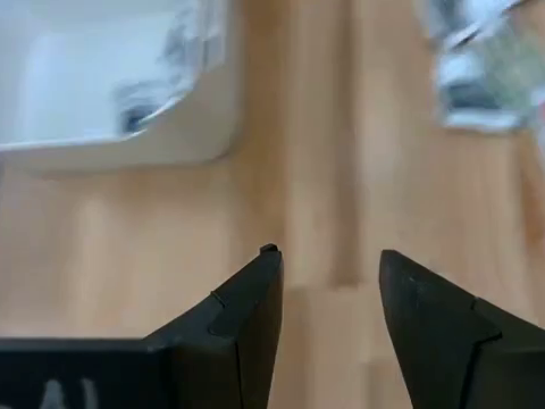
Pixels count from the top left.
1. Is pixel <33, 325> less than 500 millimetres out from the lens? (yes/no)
yes
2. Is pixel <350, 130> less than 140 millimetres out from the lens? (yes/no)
no
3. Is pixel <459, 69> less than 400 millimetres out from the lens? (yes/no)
yes
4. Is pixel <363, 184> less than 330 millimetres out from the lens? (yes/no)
yes
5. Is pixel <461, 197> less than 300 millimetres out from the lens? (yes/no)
yes
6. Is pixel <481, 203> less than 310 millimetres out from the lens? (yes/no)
yes
